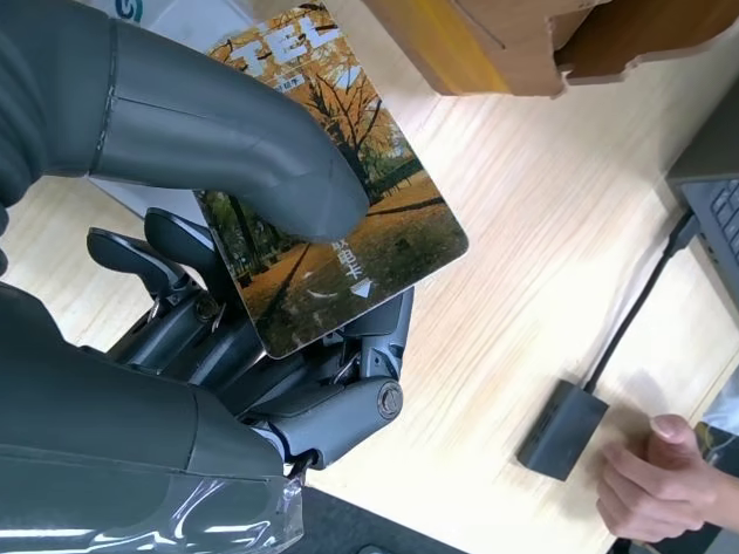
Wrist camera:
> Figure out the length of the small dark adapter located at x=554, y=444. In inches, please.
3 inches
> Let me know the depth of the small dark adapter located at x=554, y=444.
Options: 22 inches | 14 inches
14 inches
